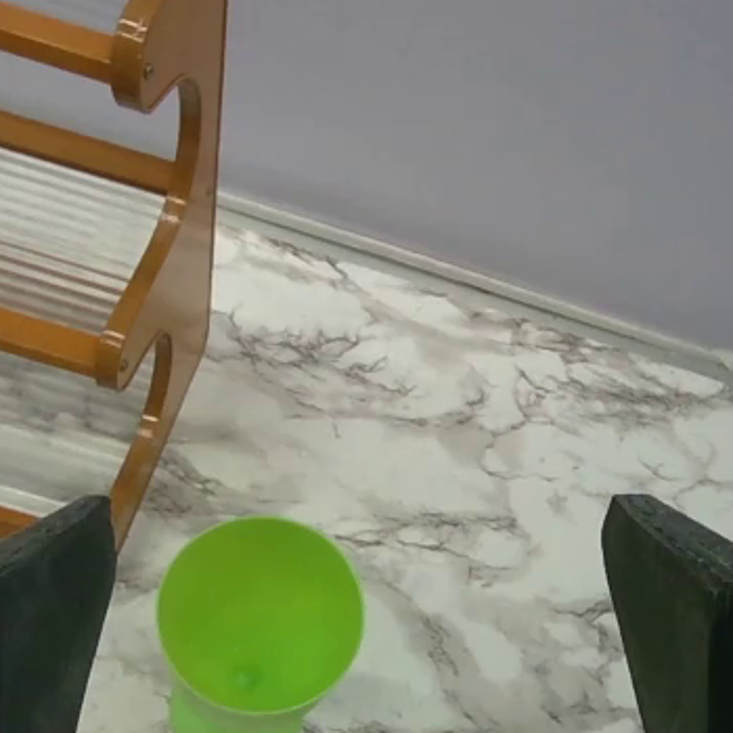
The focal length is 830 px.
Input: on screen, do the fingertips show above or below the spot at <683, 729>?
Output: The fingertips appear above the spot at <683, 729> in the photo.
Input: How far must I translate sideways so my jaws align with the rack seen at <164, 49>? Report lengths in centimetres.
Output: Should be 7.8 centimetres to the left.
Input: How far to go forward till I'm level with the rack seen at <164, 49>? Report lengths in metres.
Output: 0.221 metres ahead.
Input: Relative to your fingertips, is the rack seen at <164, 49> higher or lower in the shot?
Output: In the shot, the rack seen at <164, 49> appears higher than the fingertips.
